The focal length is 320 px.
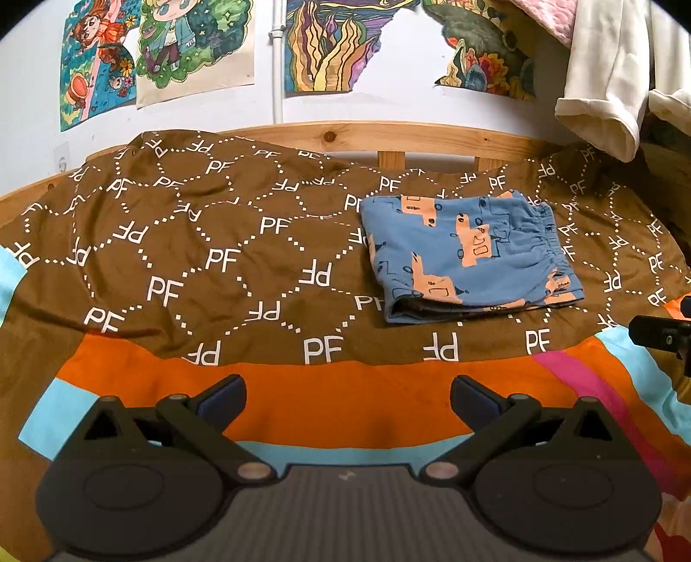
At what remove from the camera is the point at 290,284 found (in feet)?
1.039

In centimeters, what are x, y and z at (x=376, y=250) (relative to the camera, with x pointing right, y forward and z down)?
(2.7, 30.7, -4.8)

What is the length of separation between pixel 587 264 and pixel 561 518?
1.223ft

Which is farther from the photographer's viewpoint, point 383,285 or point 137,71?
point 137,71

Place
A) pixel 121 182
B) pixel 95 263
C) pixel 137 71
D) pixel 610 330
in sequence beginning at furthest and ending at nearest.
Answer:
pixel 137 71 → pixel 121 182 → pixel 610 330 → pixel 95 263

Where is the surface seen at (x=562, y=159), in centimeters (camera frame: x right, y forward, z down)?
(37.1, 42.7, -24.4)

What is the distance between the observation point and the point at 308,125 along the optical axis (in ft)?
1.571

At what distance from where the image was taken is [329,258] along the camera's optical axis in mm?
330

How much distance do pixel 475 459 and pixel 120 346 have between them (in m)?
0.255

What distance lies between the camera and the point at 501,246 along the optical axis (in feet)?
0.989

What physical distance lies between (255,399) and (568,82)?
23.75 inches

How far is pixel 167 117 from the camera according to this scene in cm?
48.6

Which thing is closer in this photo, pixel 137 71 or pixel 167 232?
pixel 167 232

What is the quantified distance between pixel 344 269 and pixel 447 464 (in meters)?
0.280

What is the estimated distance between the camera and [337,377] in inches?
9.29

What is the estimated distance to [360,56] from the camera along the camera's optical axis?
1.546 ft

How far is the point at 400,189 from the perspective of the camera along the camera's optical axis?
47.0 centimetres

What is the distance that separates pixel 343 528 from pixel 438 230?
322mm

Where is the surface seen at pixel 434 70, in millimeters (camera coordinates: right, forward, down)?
(167, 491, -446)

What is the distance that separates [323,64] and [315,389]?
0.559m

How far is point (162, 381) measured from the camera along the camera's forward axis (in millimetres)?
205

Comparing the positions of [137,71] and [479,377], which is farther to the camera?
[137,71]

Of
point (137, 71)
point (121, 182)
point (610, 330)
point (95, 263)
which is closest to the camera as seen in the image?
point (95, 263)
